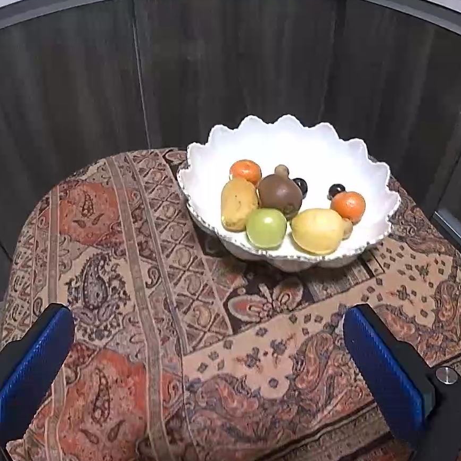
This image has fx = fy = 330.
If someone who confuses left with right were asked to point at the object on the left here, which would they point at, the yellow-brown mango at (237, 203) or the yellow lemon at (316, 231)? the yellow lemon
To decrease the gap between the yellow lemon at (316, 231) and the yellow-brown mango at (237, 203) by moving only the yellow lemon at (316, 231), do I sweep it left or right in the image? left
